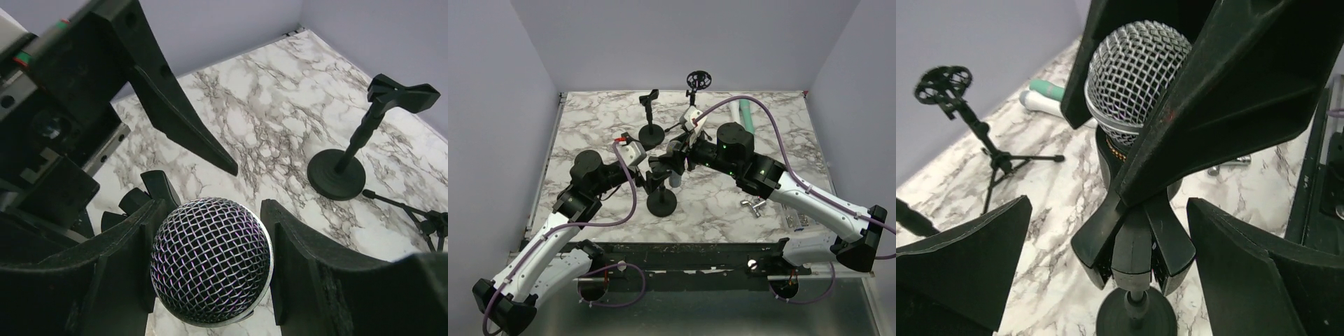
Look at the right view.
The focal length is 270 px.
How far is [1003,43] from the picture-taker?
0.686 metres

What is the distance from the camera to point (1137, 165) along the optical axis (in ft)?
0.327

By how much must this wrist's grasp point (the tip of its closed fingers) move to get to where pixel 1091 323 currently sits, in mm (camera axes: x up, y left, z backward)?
(-196, 36, -234)

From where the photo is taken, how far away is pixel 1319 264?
0.060 metres

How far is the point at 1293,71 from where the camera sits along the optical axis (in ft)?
0.306

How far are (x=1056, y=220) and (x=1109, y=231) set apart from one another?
402 millimetres

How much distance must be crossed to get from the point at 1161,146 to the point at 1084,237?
49mm

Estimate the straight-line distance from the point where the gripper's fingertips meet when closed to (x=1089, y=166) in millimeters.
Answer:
415

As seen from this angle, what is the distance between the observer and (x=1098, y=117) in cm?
11.5

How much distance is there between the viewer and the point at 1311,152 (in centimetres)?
52.6

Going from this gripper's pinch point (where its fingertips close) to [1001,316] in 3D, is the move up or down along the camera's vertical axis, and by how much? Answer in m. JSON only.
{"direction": "down", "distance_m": 0.043}

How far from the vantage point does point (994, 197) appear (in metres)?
0.538

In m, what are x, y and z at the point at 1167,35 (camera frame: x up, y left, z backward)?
(0.053, -0.018, -0.106)

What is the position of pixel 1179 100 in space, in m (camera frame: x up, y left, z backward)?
(0.022, -0.018, -0.086)

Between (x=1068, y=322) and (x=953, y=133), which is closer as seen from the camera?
(x=1068, y=322)

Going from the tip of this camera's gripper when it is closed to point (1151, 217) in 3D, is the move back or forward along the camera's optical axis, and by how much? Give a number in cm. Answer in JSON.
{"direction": "back", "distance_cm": 3.6}

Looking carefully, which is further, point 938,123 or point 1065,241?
point 938,123

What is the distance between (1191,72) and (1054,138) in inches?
22.34

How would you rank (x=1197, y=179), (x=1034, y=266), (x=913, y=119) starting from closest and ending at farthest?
(x=1034, y=266) → (x=1197, y=179) → (x=913, y=119)

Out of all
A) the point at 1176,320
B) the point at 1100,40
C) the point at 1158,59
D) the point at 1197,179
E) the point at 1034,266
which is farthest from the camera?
the point at 1197,179

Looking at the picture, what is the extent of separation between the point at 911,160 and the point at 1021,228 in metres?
0.609

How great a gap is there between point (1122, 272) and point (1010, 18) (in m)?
0.763

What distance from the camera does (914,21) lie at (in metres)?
0.513

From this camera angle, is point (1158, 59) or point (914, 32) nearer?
point (1158, 59)

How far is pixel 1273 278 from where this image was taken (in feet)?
0.230

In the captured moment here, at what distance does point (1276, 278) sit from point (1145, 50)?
3.39 inches

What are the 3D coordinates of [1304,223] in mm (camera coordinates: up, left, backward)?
(-85, -297, -442)
